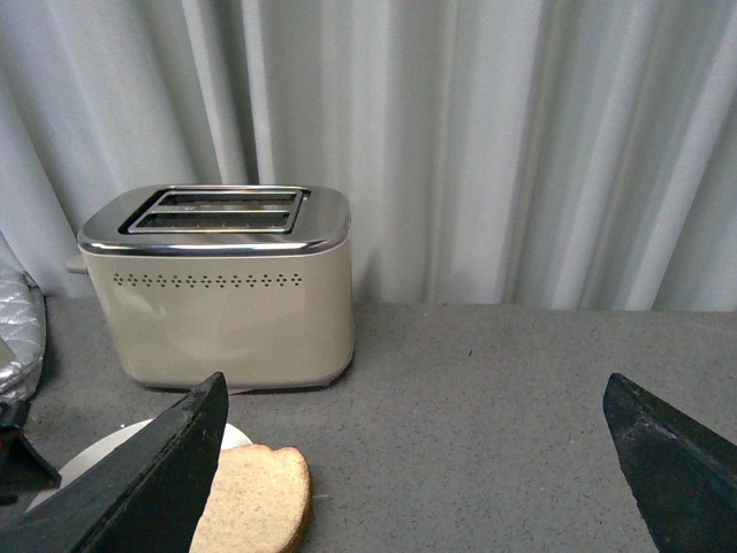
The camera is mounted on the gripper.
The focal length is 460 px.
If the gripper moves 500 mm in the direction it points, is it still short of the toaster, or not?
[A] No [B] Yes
A

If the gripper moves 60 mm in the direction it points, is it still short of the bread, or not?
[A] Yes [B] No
A

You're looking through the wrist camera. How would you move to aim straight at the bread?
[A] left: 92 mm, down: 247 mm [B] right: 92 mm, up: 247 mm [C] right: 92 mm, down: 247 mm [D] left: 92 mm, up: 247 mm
A

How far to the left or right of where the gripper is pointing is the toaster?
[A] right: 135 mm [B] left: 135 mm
B

